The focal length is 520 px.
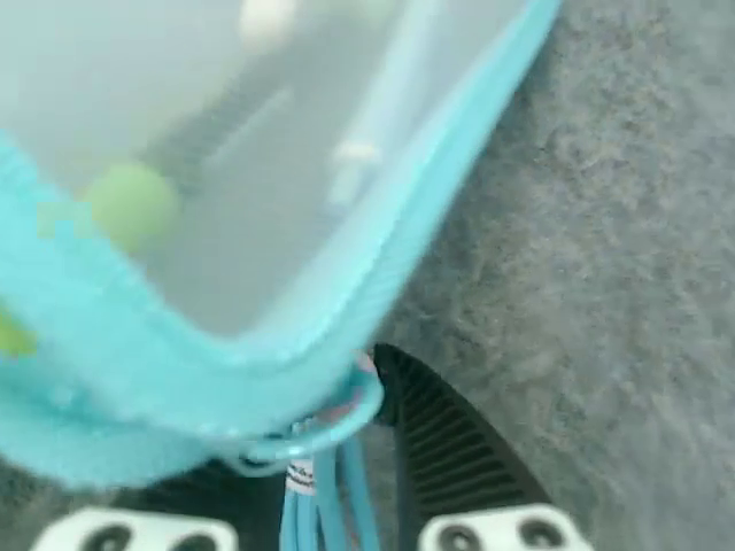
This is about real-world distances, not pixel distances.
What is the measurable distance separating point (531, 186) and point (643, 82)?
0.065m

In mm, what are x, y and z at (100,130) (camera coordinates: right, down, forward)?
(-83, -44, 156)

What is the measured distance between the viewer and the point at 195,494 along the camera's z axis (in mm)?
82

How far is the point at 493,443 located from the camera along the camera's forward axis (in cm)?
9.5

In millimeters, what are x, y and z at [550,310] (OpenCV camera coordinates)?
(60, 12, 180)

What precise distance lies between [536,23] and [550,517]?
179 mm

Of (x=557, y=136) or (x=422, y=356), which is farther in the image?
(x=557, y=136)

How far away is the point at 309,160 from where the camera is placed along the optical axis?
165 millimetres

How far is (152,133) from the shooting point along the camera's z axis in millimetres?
158

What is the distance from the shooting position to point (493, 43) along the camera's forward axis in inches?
7.27

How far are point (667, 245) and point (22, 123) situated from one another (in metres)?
0.219

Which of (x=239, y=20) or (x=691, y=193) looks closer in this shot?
(x=239, y=20)

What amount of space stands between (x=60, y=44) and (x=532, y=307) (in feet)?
0.566

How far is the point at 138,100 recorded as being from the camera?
0.523 ft

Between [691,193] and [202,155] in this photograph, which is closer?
[202,155]

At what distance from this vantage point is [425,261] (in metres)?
0.174

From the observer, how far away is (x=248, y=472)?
0.090 meters

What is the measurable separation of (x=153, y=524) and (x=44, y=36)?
6.08 inches

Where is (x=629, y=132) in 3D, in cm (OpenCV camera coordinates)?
(9.5, -5.4, 19.6)

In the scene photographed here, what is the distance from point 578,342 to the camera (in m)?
0.180
